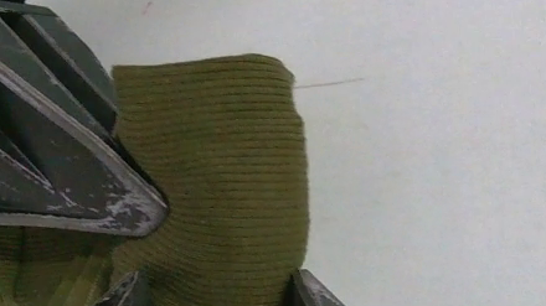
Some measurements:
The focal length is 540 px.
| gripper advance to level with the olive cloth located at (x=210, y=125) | 0.025 m |
